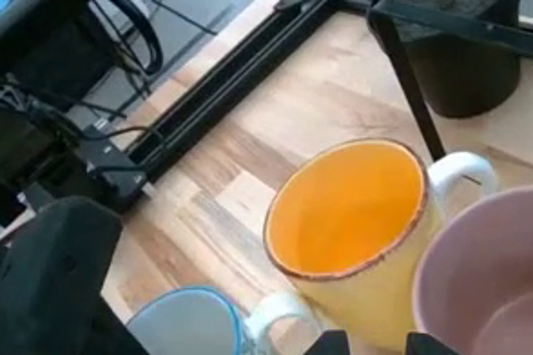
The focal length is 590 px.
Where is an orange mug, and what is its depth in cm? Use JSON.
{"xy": [352, 225], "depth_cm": 33.5}
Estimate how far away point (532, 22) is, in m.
0.532
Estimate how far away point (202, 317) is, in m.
0.289
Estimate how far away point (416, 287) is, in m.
0.268
